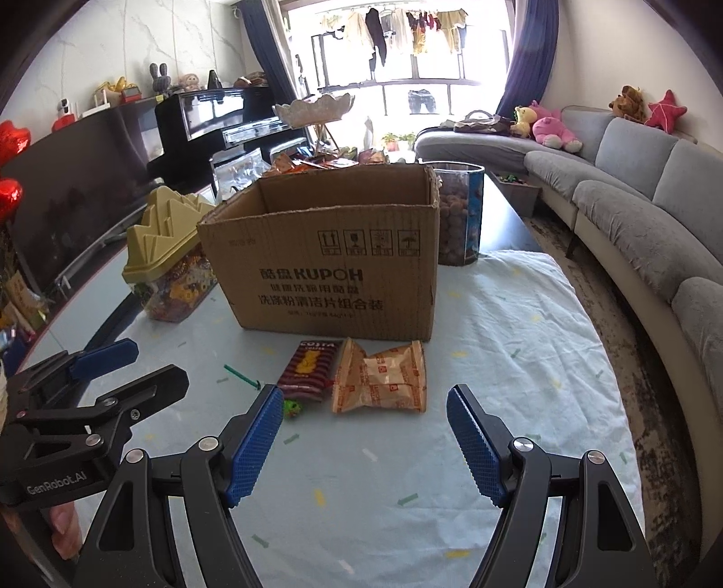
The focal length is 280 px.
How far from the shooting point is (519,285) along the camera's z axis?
0.343 m

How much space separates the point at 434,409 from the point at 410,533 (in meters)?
0.110

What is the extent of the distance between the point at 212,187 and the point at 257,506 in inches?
72.16

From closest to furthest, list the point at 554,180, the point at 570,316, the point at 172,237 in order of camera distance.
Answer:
the point at 570,316 < the point at 172,237 < the point at 554,180

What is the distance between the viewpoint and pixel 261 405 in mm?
97

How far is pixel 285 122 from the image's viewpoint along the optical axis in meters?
0.513

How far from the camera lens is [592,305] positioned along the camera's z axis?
2.709ft

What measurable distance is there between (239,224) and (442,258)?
11.03 inches

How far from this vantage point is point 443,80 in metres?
2.841

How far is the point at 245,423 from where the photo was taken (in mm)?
85

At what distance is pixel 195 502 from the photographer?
46 mm

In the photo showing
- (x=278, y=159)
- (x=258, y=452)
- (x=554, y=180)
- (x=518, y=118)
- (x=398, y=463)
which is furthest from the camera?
(x=518, y=118)

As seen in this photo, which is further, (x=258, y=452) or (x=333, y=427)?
(x=333, y=427)

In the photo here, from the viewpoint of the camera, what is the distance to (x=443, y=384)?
0.246 meters

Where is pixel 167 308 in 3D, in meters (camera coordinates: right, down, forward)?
(-0.301, -0.005, 0.348)

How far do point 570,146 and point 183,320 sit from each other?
2382 millimetres

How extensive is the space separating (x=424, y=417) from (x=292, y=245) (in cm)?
18.6

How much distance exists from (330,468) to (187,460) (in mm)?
161

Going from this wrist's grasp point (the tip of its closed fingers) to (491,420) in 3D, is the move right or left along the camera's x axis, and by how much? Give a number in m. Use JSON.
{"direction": "right", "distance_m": 0.043}

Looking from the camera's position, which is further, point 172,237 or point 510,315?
point 172,237

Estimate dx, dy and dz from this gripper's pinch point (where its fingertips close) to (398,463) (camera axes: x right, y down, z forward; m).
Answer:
(0.025, 0.083, 0.065)

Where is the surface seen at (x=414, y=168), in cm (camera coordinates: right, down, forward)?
(5.8, -16.8, 29.5)

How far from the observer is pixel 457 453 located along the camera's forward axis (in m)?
0.194

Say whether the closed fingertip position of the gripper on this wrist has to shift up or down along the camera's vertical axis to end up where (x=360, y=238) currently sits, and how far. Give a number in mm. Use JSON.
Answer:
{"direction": "up", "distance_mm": 93}

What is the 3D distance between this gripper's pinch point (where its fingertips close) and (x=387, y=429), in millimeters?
110

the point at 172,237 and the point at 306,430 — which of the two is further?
the point at 172,237

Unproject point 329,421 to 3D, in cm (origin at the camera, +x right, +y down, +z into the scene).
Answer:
(-3.1, 9.6, 23.0)
